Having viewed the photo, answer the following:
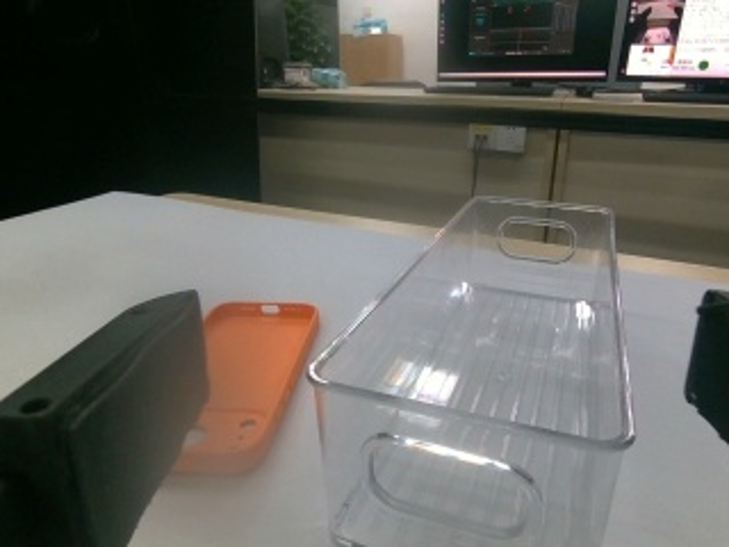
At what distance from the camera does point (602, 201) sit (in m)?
1.428

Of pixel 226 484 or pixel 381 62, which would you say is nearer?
pixel 226 484

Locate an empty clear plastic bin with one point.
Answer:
(497, 365)

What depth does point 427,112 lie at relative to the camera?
48.65 inches

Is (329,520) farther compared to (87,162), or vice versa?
(87,162)

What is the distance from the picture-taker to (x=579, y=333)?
31.9 centimetres

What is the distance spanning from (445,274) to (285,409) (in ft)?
0.409

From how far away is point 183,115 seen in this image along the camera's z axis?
1.524 meters

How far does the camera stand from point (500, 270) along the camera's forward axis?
38.8 cm

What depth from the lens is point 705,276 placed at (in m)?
0.451

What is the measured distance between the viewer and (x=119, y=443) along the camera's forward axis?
2.62 inches

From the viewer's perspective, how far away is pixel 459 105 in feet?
3.836

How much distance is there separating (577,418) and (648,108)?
999 mm

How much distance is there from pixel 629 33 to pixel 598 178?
1.677 ft

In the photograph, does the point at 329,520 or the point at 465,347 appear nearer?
the point at 329,520

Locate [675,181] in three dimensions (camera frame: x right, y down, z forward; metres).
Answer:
(0.874, -0.260, 1.324)

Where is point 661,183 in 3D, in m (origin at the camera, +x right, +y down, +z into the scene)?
(0.845, -0.256, 1.343)

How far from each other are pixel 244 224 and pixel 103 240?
13.8 centimetres
